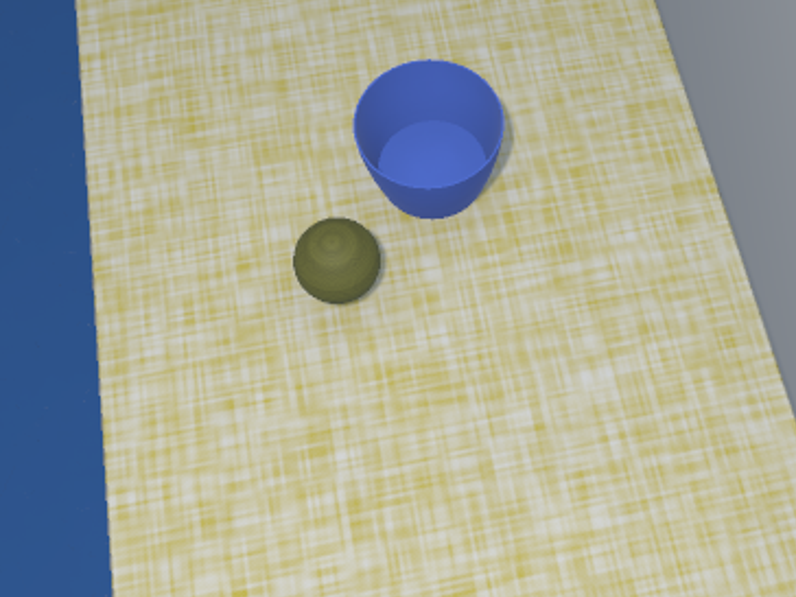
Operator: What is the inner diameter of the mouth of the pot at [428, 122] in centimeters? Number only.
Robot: 11.3
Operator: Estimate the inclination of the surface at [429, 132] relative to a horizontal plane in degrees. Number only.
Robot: 2
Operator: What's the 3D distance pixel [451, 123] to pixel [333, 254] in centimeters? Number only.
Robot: 18.0
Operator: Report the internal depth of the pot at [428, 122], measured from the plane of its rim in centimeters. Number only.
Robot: 7.0
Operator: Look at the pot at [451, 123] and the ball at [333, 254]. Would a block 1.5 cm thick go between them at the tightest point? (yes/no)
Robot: Yes
